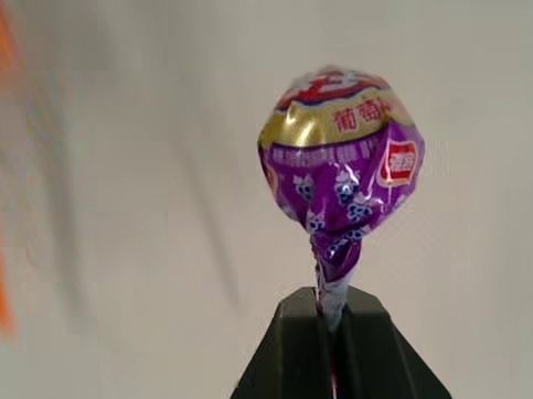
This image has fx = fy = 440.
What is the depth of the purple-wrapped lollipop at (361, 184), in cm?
7.9
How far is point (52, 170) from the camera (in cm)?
15.0
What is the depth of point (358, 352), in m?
0.07
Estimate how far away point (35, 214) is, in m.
0.15
